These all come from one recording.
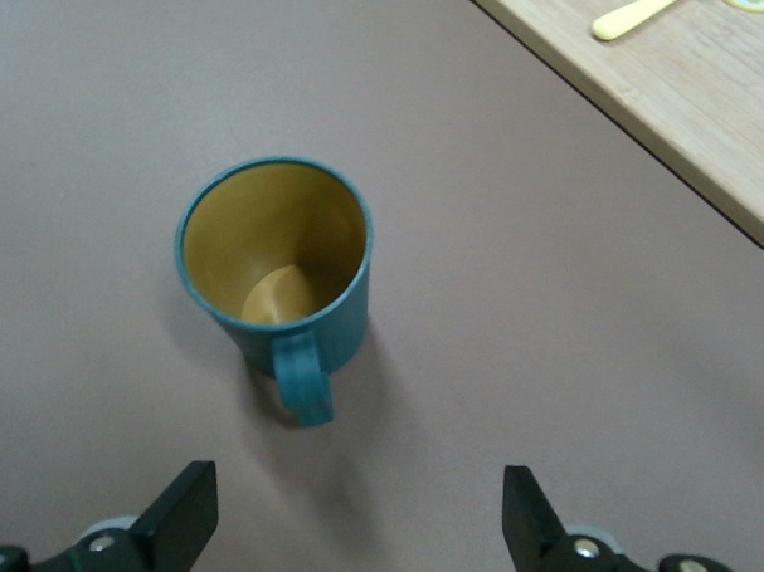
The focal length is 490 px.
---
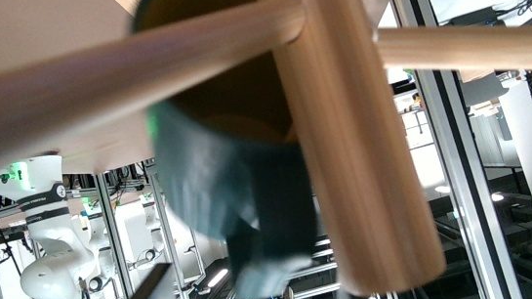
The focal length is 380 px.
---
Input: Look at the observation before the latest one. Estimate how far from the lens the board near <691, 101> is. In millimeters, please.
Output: about 354 millimetres
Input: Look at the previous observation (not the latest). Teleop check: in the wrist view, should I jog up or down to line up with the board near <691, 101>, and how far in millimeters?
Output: up by 196 millimetres
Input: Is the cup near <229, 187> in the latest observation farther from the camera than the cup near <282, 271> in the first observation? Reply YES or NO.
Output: NO
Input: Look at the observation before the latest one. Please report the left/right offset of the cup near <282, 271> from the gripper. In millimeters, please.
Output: left by 56 millimetres
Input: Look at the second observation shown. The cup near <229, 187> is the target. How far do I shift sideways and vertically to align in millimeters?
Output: left by 5 millimetres; up by 55 millimetres
